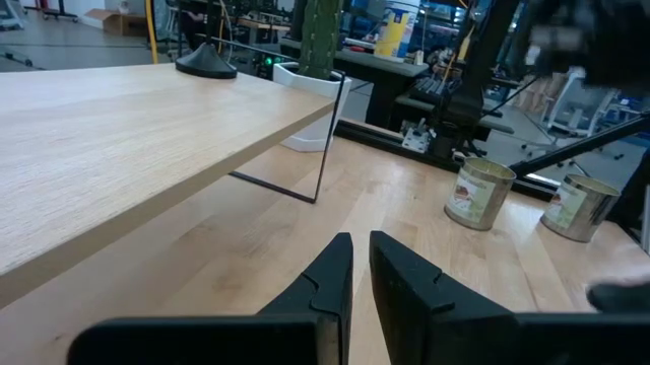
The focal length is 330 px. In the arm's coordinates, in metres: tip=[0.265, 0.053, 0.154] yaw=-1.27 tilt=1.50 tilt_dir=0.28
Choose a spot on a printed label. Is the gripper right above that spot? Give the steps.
Printed label: at (470, 197)
Going straight down, the gripper lands: below the picture
Gap right in the picture ≈ 0.226 m
Gap up in the picture ≈ 0.337 m
Picture right, in the arm's axes = (cos(yaw), sin(yaw)) = (cos(-1.27), sin(-1.27)) = (0.296, -0.955)
Picture up, in the arm's axes = (-sin(yaw), cos(yaw)) = (0.955, 0.296)
Move = gap right * picture right + gap up * picture up = 0.226 * (0.296, -0.955) + 0.337 * (0.955, 0.296) = (0.389, -0.116) m
Target = tip + move = (0.265, 0.053) + (0.389, -0.116) = (0.654, -0.063) m
Length of the move = sqrt(0.389^2 + (-0.116)^2) = 0.406 m
Lined up (within 0.02 m)? 0.406 >= 0.02, so no
